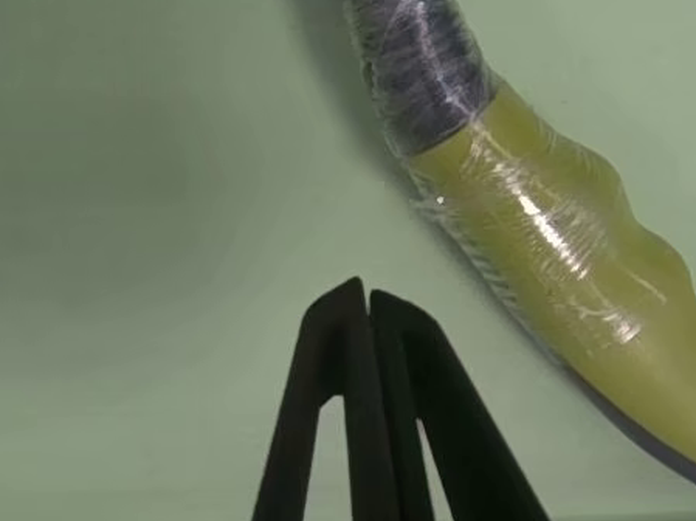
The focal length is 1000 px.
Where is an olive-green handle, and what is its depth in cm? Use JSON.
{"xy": [523, 193], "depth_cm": 16.5}
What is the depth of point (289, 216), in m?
0.193
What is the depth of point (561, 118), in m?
0.192
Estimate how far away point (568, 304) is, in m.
0.174
